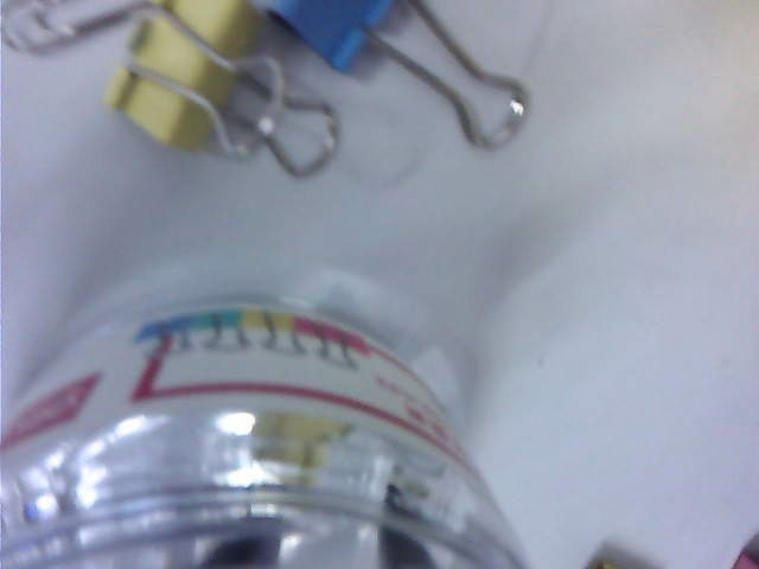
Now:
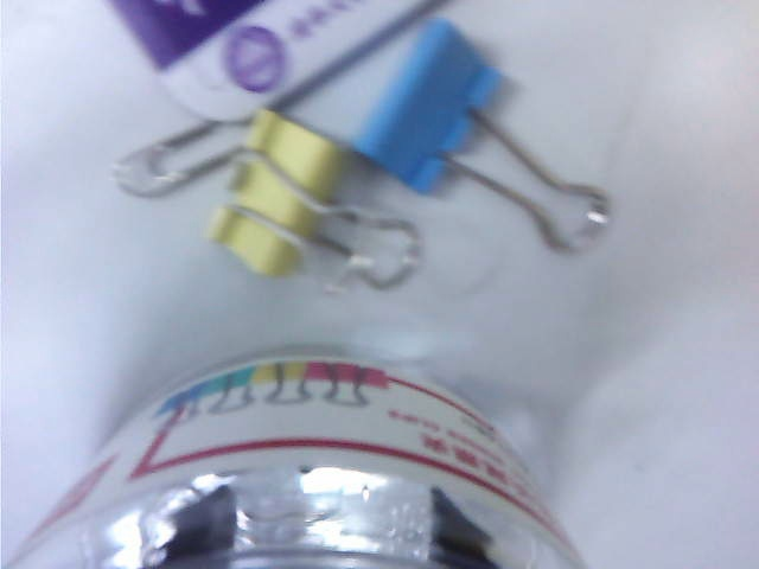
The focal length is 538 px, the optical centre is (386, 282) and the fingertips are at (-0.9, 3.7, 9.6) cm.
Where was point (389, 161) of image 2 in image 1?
[308, 29]
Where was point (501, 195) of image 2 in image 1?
[423, 80]
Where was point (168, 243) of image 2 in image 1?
[60, 108]
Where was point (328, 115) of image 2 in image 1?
out of view
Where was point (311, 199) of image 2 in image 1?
[222, 58]
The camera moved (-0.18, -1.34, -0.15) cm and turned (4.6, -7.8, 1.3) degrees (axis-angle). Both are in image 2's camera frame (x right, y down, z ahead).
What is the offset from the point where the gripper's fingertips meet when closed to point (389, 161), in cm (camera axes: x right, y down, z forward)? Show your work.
Same point in image 1: (308, 29)
Lens distortion: small
With the camera's turn undone = (308, 29) rotated by (-4.6, 7.8, -1.3) degrees = (378, 83)
Disparity in y = 83 − 161 = -78 px
Pixels from centre = 83 − 282 = -199 px
Depth = (focal length × move down − pixels from centre × move ahead) / disparity = (538 × (-1.34) − (-199) × (-0.15)) / (-78) = (-720.92 − 29.85) / (-78) = -750.77 / (-78) = 9.6 cm
Right of the camera = (x − centre x) × depth / focal length = (389 − 386) × 9.6 / 538 = 0.1 cm
Down from the camera = (y − centre y) × depth / focal length = (161 − 282) × 9.6 / 538 = -2.2 cm
From the fingertips = (right, down, depth) − fingertips = (0.1, -2.2, 9.6) − (-0.9, 3.7, 9.6) = (1.0, -5.9, 0.0) cm
Would the fingertips close on that exact spot? no
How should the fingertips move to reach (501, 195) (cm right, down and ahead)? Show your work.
Same point in image 1: (423, 80)
Lens distortion: small
With the camera's turn undone = (423, 80) rotated by (-4.6, 7.8, -1.3) degrees = (492, 123)
Disparity in y = 123 − 195 = -72 px
Pixels from centre = 123 − 282 = -159 px
Depth = (focal length × move down − pixels from centre × move ahead) / disparity = (538 × (-1.34) − (-159) × (-0.15)) / (-72) = (-720.92 − 23.85) / (-72) = -744.77 / (-72) = 10.3 cm
Right of the camera = (x − centre x) × depth / focal length = (501 − 386) × 10.3 / 538 = 2.2 cm
Down from the camera = (y − centre y) × depth / focal length = (195 − 282) × 10.3 / 538 = -1.7 cm
From the fingertips = (right, down, depth) − fingertips = (2.2, -1.7, 10.3) − (-0.9, 3.7, 9.6) = (3.1, -5.4, 0.7) cm
Would the fingertips close on that exact spot? no
